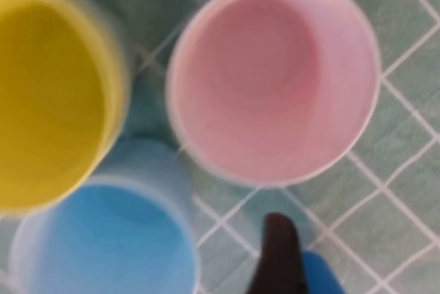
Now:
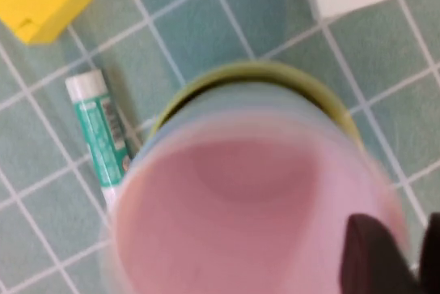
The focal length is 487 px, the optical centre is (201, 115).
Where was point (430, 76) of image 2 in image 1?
out of view
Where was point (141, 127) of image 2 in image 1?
hidden
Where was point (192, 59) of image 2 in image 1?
hidden
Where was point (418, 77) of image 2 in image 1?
out of view
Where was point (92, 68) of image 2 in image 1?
out of view
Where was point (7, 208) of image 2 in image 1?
out of view
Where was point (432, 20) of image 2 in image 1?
out of view
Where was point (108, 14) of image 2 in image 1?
out of view
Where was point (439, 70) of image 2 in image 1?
out of view
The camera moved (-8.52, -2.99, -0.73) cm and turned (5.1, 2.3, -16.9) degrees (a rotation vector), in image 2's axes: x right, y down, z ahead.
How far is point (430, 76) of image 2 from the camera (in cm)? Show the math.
Same point in image 1: out of view, so can't triangulate
Depth by eye ~ 26.9 cm
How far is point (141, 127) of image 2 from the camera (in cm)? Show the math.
Same point in image 1: hidden, so can't triangulate
Depth by eye ~ 28.6 cm
